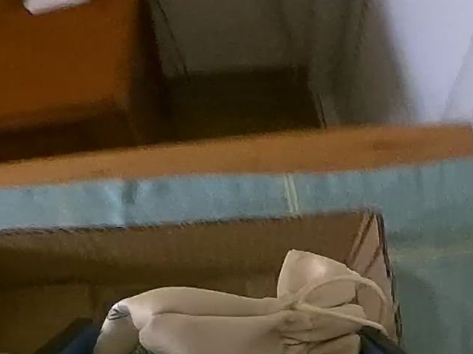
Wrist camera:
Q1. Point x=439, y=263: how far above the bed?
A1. 0.0 cm

